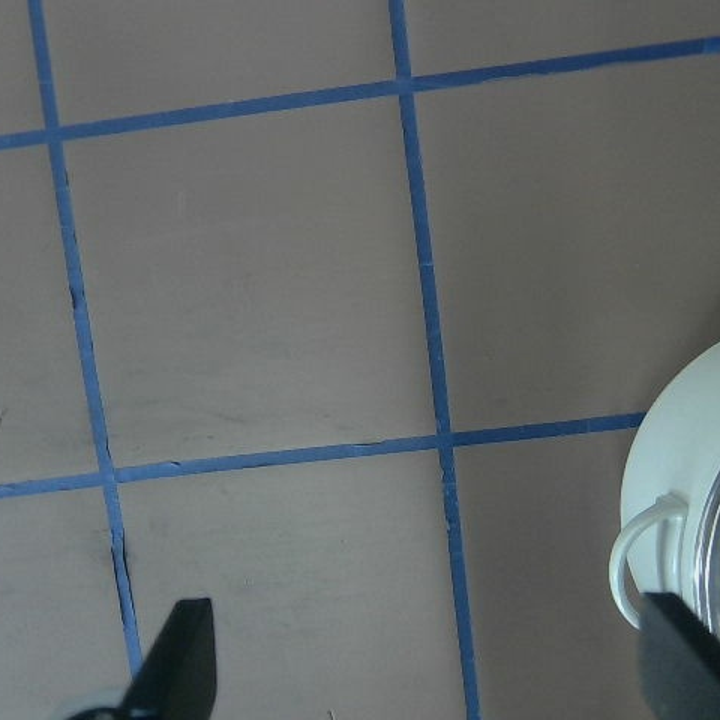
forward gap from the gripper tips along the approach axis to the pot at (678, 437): 22.8 cm
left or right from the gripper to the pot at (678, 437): Right
